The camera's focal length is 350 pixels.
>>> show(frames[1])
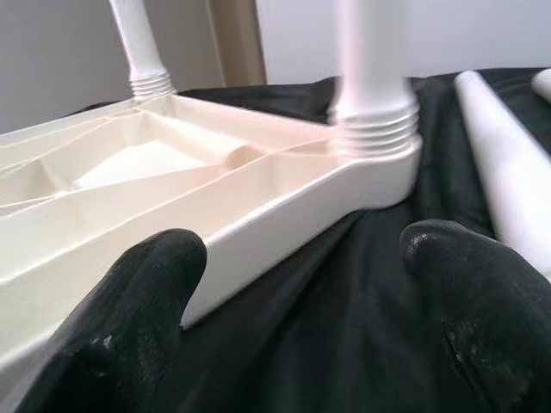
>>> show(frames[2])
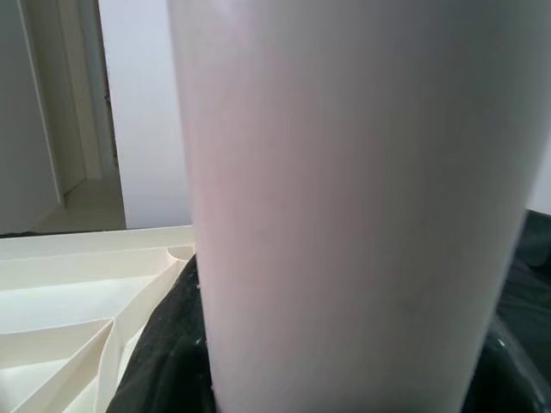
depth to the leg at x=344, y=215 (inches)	1.8
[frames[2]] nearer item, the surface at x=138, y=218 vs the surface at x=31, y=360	surface at x=31, y=360
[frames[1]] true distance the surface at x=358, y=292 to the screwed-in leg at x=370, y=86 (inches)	4.1
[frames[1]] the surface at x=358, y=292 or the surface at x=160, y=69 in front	surface at x=358, y=292
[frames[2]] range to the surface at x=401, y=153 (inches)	1.7
